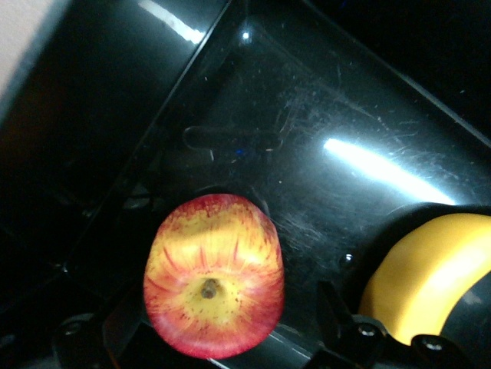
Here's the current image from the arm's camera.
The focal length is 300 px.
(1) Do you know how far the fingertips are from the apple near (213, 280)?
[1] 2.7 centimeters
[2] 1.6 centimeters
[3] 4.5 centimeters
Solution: 3
